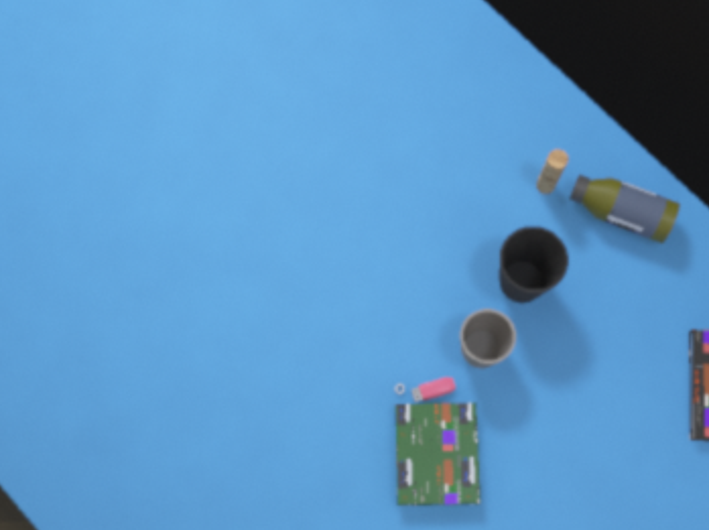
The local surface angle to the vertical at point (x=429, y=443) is 90°.
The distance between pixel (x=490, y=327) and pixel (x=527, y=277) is 75 millimeters.
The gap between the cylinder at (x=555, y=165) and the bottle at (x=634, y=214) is 18 millimeters.
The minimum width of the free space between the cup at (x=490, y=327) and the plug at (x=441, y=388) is 24 millimeters.
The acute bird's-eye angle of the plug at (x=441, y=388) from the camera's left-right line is 17°.
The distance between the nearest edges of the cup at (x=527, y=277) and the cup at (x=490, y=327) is 27 millimeters.
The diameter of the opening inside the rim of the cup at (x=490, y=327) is 51 millimeters.
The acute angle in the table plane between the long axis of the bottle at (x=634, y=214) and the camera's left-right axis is 23°.
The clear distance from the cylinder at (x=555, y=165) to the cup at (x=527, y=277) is 72 millimeters.
